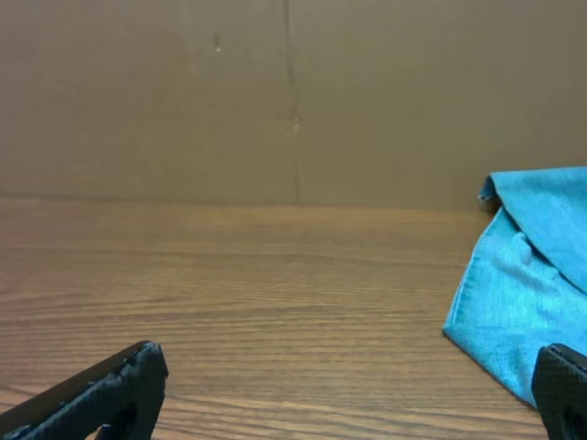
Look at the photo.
Is the jeans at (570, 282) on the left or right of the gripper as seen in the photo?
(A) right
(B) left
Answer: (A)
How far must the jaws travel forward to reach the level of the jeans?
(A) 183.7 centimetres
(B) 100.7 centimetres
(C) 55.2 centimetres
(D) 30.2 centimetres
Answer: (D)
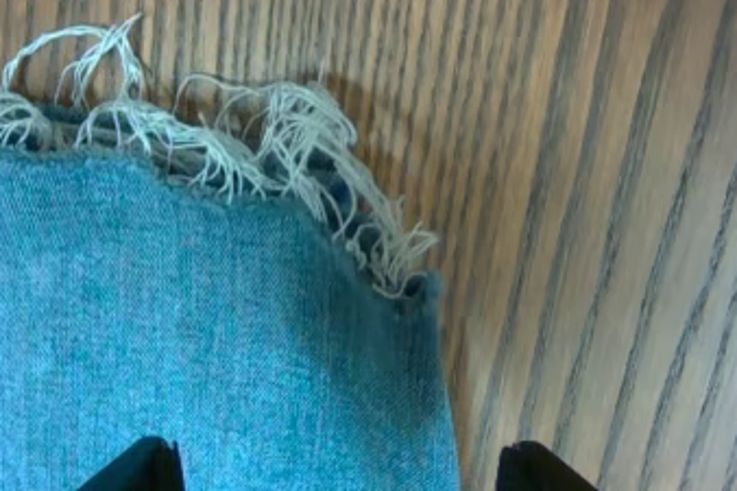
Is the frayed hem on the left or right of the gripper as seen in the photo?
(A) right
(B) left
Answer: (B)
How far must the jaws travel forward to reach the level of the frayed hem?
(A) 12.4 centimetres
(B) 8.9 centimetres
(C) 6.3 centimetres
(D) 17.4 centimetres
Answer: (C)
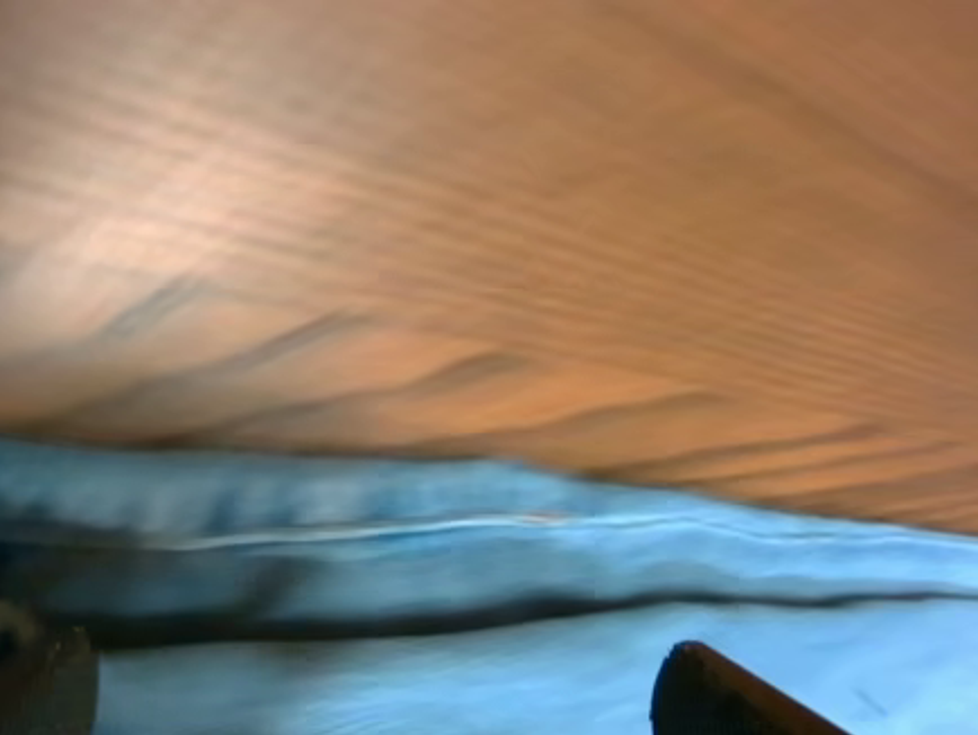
How far must the jaws travel forward to reach the level of the jeans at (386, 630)?
(A) 6.9 centimetres
(B) 1.9 centimetres
(C) 1.0 centimetres
(D) 3.7 centimetres
Answer: (A)
